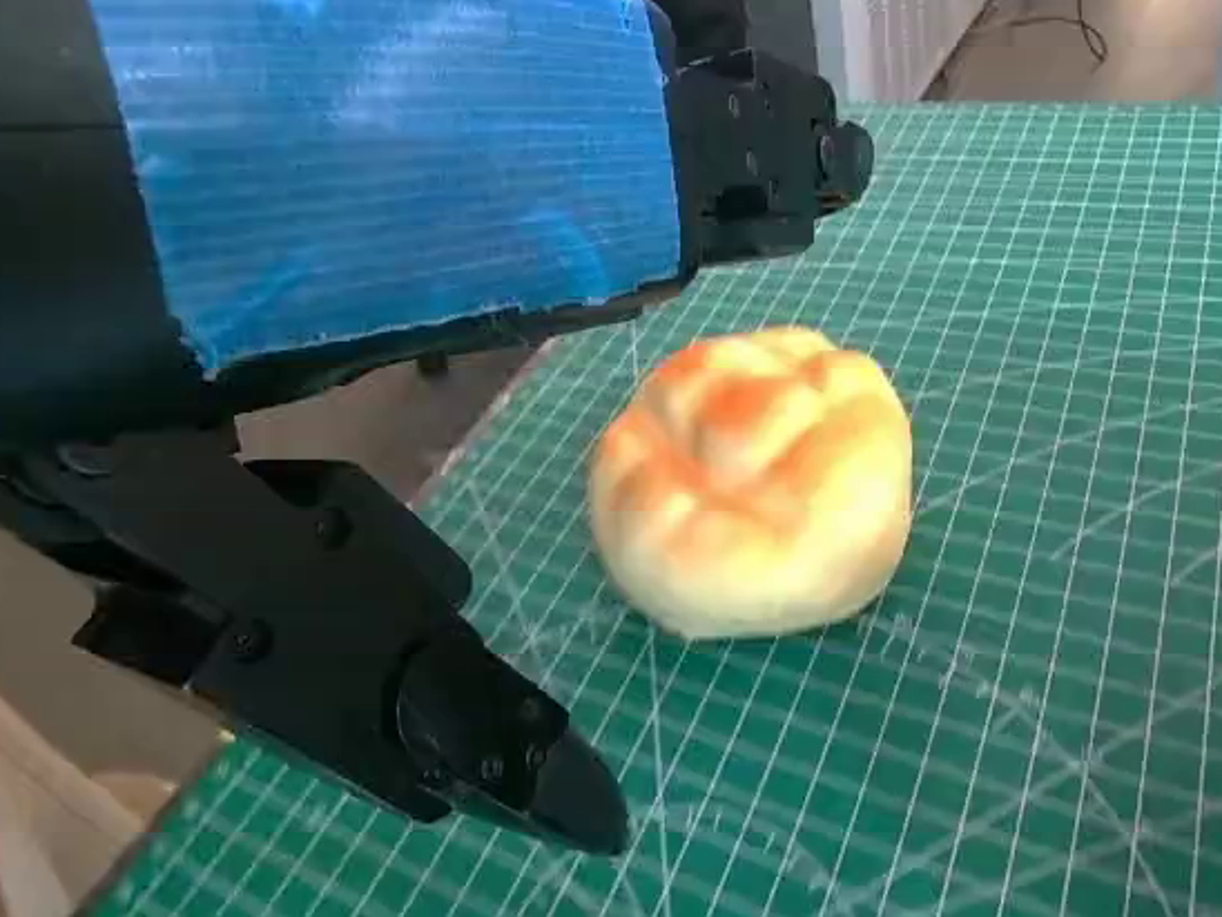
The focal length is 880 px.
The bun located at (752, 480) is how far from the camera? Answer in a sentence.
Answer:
The distance from the camera to the bun located at (752, 480) is 18.6cm.
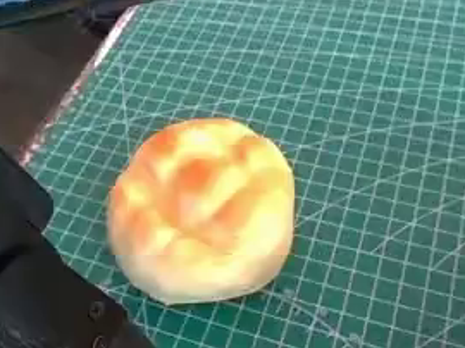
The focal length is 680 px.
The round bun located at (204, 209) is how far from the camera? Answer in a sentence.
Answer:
The distance from the camera to the round bun located at (204, 209) is 25.7cm.
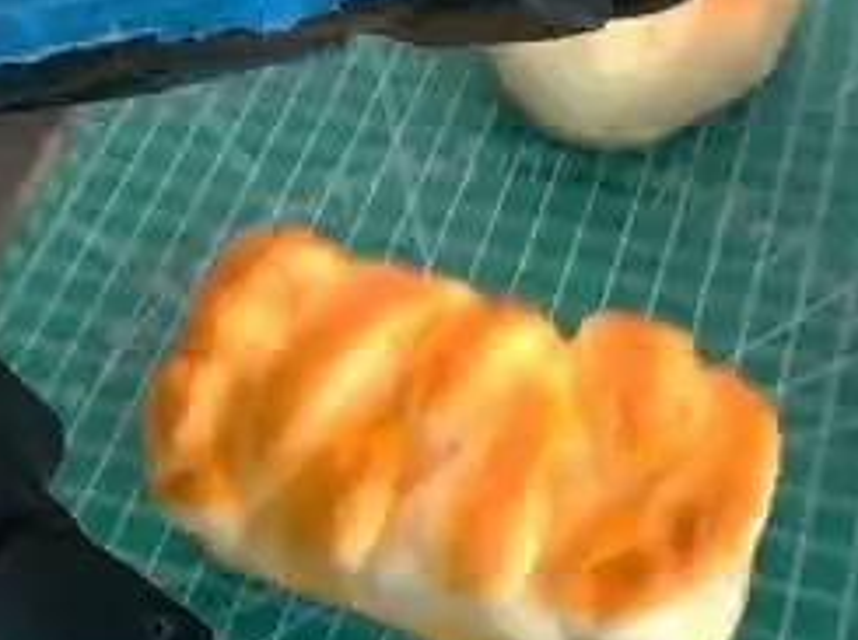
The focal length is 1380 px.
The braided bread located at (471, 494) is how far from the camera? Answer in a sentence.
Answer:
The distance from the camera to the braided bread located at (471, 494) is 21.7cm.
